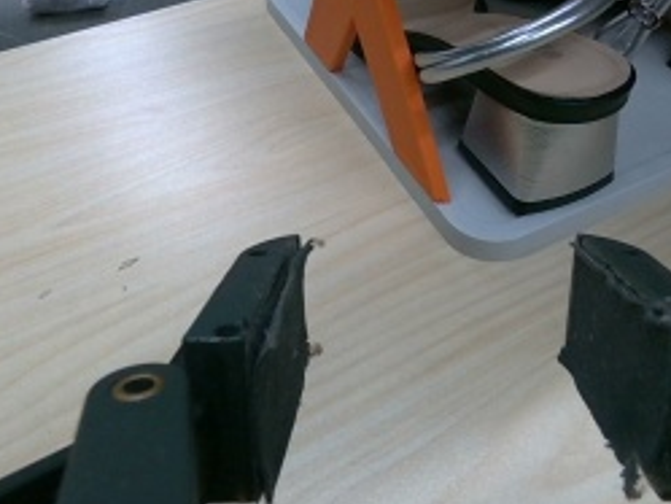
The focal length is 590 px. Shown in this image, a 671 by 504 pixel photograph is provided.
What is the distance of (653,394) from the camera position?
74 mm

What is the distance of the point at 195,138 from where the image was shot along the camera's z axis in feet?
0.976

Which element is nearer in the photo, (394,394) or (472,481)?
(472,481)

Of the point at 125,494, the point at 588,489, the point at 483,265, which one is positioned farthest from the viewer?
the point at 483,265

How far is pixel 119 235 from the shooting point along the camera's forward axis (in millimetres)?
260

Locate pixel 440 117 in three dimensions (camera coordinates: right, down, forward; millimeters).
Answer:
(51, -64, 275)

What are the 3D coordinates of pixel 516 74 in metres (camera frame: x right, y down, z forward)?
(0.065, -0.064, 0.203)

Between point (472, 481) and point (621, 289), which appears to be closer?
point (621, 289)

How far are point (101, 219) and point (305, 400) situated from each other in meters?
0.130

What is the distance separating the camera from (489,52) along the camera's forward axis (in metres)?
0.174

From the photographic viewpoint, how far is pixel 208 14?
1.235 feet

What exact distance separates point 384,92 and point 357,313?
0.093m

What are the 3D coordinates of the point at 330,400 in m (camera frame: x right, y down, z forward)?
(-0.001, 0.050, 0.201)

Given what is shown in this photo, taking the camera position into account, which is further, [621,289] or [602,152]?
[602,152]

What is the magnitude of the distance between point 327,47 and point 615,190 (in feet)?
0.505

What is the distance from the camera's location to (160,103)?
31.9 cm

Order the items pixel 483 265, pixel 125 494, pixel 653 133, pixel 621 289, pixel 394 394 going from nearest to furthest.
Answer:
pixel 125 494, pixel 621 289, pixel 394 394, pixel 483 265, pixel 653 133

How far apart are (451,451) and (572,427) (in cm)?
4.1

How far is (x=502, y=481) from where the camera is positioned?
0.583ft

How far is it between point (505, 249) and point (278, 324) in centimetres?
15.9

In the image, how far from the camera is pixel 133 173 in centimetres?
28.5

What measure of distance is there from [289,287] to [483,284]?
0.484 feet

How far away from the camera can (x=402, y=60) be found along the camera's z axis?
221 millimetres
